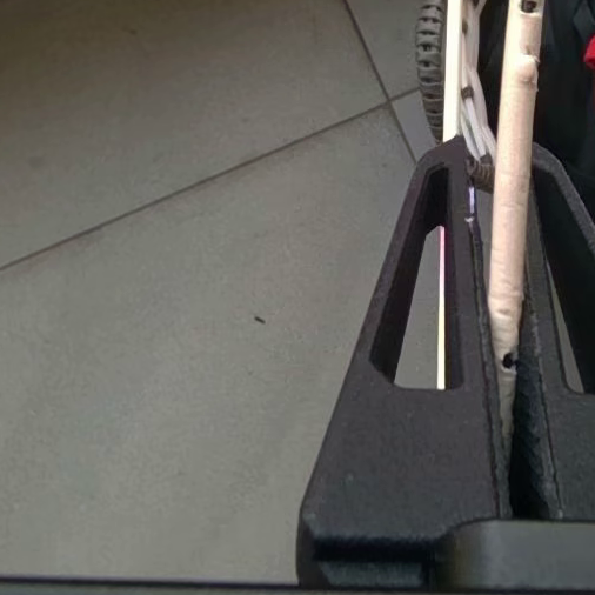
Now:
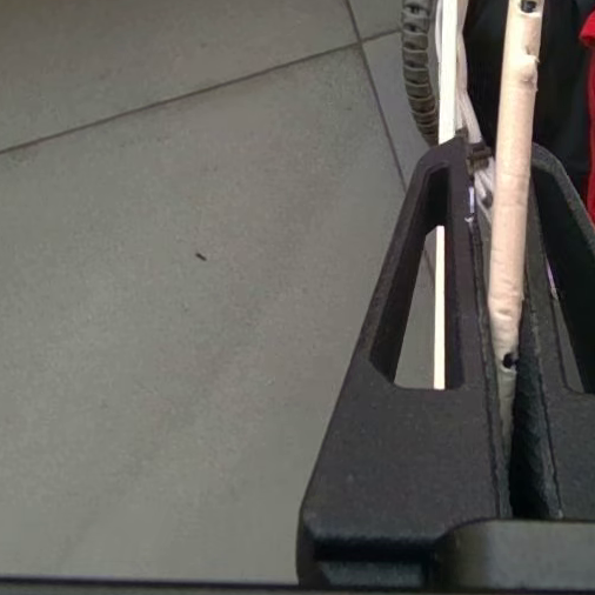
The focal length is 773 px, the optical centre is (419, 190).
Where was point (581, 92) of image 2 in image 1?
[592, 111]
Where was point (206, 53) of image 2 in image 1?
[247, 128]
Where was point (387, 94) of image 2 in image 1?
[419, 147]
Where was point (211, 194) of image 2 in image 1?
[263, 259]
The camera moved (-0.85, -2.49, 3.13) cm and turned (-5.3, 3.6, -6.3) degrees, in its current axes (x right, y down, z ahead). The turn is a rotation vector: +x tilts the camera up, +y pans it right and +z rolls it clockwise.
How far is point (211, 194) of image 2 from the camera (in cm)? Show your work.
Match in image 1: (263, 259)
Lens distortion: small
Without the rotation = (263, 259) rotated by (5.3, -3.6, 6.3) degrees = (210, 168)
Parallax in y = 168 - 194 = -26 px
Pixels from centre = 168 - 190 = -22 px
Depth = (focal length * move down - pixels from centre * move ahead) / parallax = (773 * (-2.49) - (-22) * 3.13) / (-26) = (-1924.77 - (-68.86)) / (-26) = -1855.91 / (-26) = 71.4 cm
